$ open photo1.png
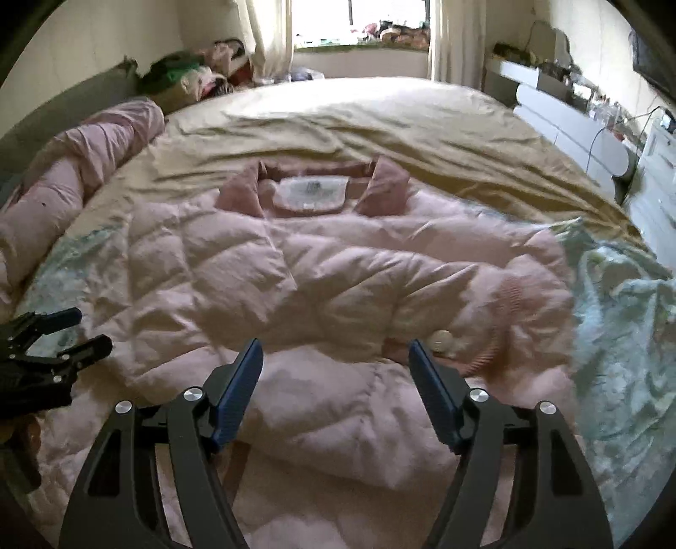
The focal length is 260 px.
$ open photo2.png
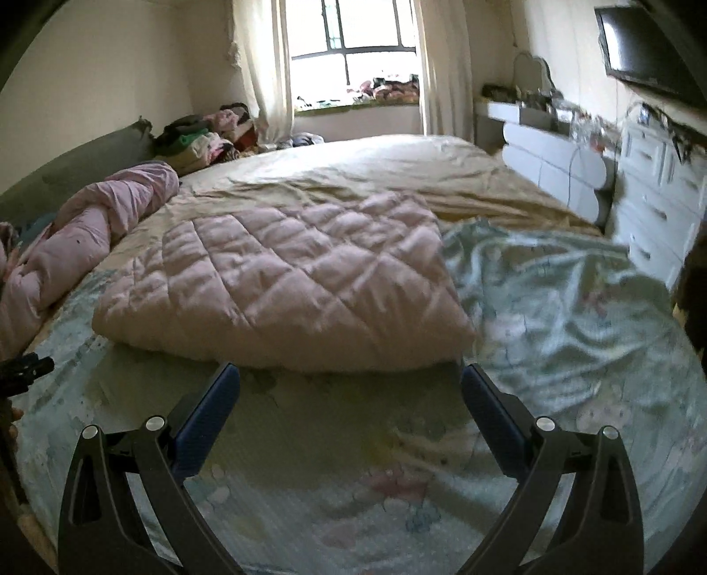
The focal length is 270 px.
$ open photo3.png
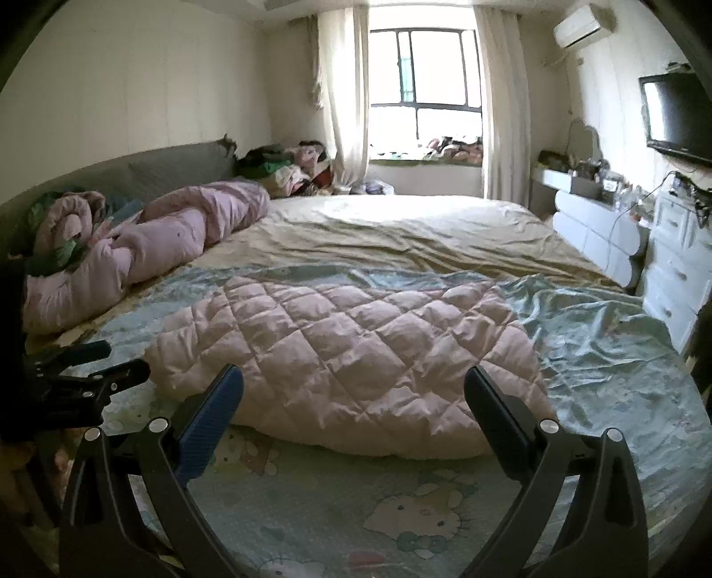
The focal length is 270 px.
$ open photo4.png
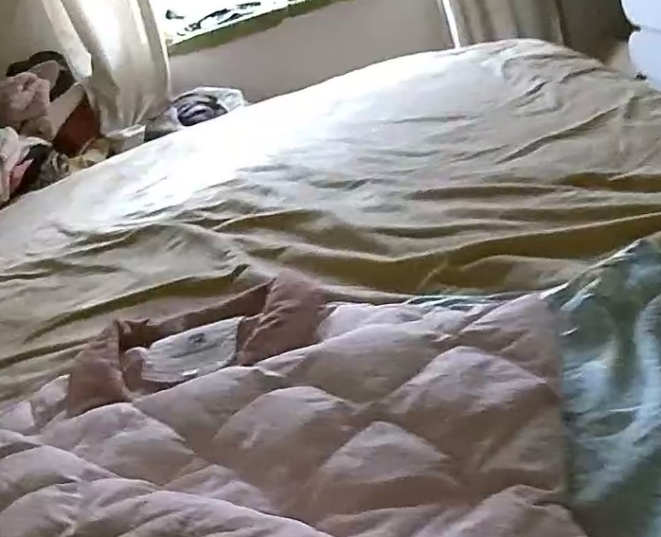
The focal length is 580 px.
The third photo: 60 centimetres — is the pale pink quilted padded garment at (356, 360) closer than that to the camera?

Yes.

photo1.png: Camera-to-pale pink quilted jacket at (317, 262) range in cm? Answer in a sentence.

The z-distance from the camera to the pale pink quilted jacket at (317, 262) is 16.5 centimetres.

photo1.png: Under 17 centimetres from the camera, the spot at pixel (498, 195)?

No.

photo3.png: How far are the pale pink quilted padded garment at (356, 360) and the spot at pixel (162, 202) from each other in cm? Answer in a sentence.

The distance separating the pale pink quilted padded garment at (356, 360) and the spot at pixel (162, 202) is roughly 114.2 centimetres.

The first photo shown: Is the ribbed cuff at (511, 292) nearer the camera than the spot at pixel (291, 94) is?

Yes.

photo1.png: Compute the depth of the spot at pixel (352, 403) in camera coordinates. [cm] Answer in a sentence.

The spot at pixel (352, 403) is at a depth of 12.3 centimetres.

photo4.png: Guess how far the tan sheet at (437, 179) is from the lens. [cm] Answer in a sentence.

The tan sheet at (437, 179) lies at roughly 68.8 centimetres from the camera.

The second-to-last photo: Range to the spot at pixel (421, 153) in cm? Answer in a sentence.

The z-distance from the camera to the spot at pixel (421, 153) is 255.9 centimetres.

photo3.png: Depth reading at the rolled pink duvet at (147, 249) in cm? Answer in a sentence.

The depth of the rolled pink duvet at (147, 249) is 74.2 centimetres.

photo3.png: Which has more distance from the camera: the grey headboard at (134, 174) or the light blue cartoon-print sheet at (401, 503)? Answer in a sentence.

In terms of distance to the camera, between the light blue cartoon-print sheet at (401, 503) and the grey headboard at (134, 174) the larger belongs to the grey headboard.

